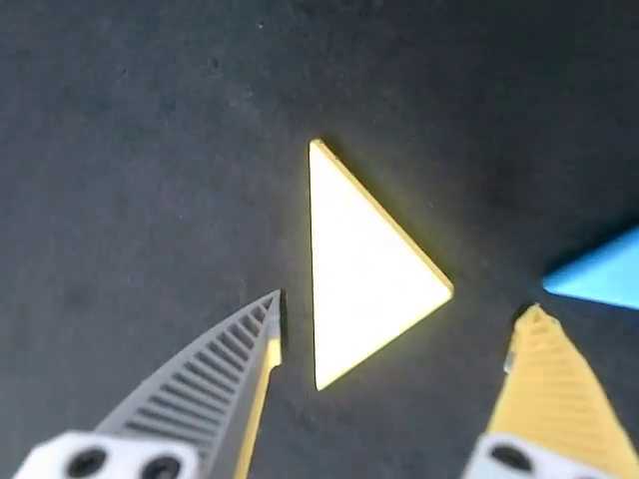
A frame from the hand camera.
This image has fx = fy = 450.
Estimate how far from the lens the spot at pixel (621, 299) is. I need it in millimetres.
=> It's roughly 134 mm from the lens.
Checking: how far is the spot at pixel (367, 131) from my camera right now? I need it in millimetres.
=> It's 148 mm away.
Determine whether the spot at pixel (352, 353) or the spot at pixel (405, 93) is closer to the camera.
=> The spot at pixel (405, 93).
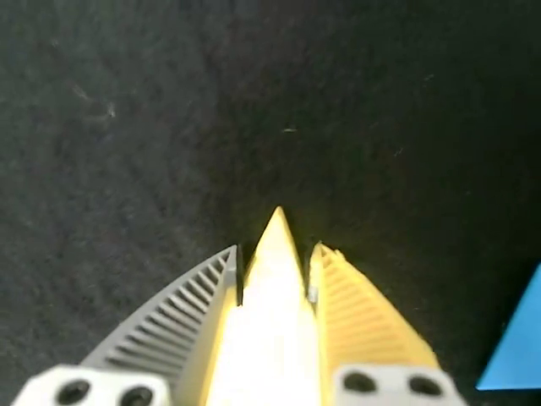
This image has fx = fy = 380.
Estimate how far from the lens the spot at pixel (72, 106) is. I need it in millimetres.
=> It's roughly 97 mm from the lens.
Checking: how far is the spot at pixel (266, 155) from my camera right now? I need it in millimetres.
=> It's 99 mm away.
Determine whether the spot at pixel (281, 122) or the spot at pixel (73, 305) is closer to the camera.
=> The spot at pixel (281, 122).
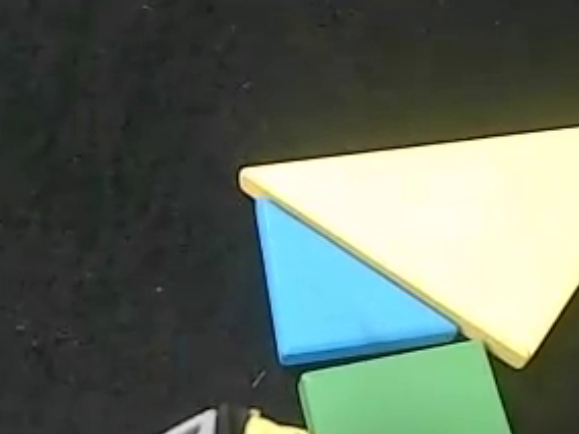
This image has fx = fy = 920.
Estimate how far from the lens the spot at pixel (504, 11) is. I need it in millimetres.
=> It's roughly 223 mm from the lens.
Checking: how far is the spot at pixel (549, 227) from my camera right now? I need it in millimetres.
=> It's 187 mm away.
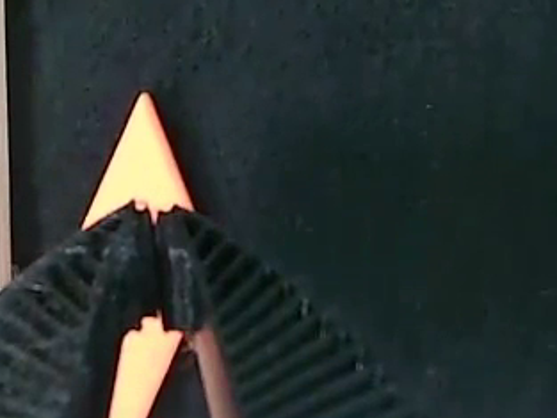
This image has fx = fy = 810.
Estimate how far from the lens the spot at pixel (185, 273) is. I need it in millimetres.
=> It's roughly 118 mm from the lens.
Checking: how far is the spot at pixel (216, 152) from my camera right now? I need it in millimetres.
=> It's 158 mm away.
